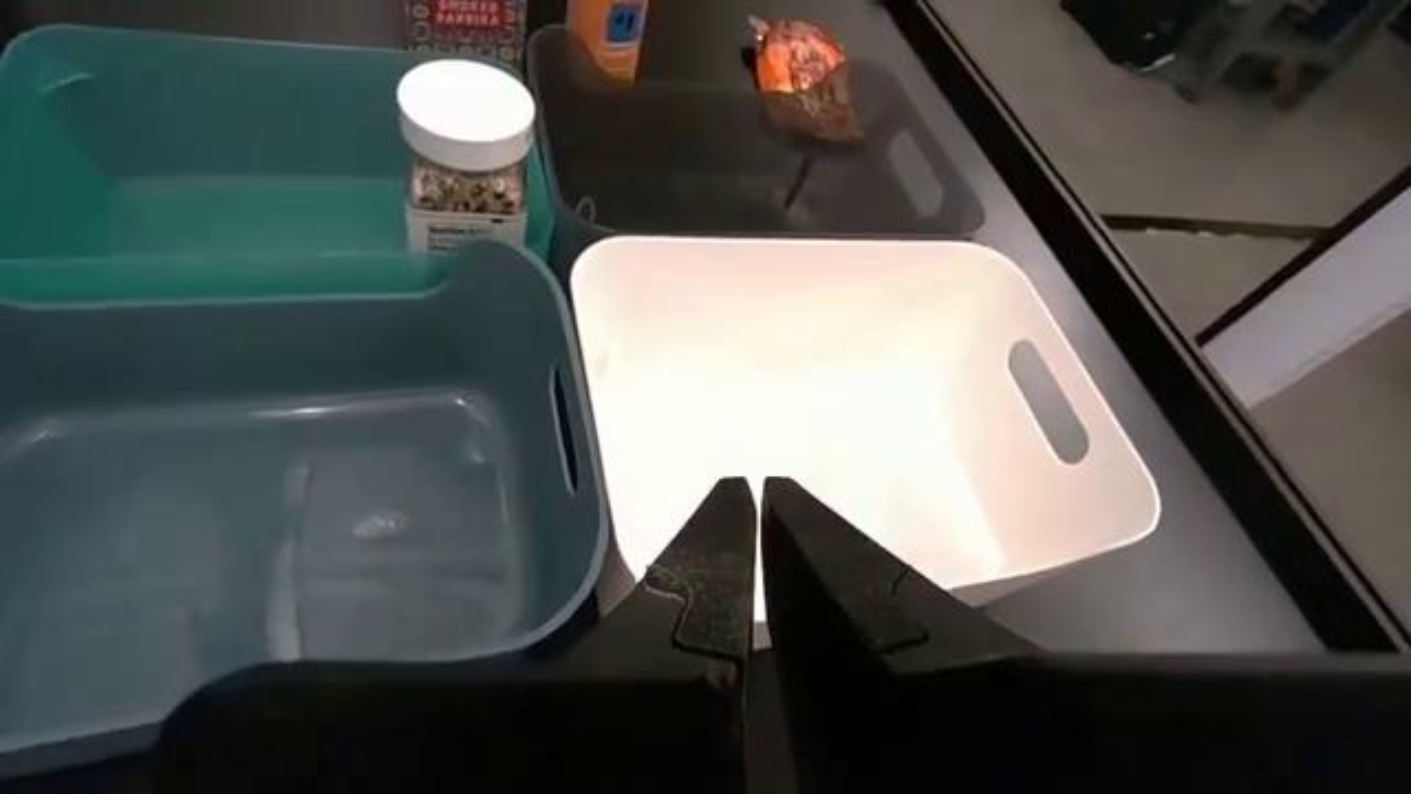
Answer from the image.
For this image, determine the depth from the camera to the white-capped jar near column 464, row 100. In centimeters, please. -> 23.8 cm
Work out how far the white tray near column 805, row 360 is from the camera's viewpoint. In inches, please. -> 13.5 in
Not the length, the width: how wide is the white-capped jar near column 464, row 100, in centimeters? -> 3.8 cm
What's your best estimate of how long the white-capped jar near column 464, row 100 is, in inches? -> 2.3 in
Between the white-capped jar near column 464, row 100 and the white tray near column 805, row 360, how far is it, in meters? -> 0.186 m
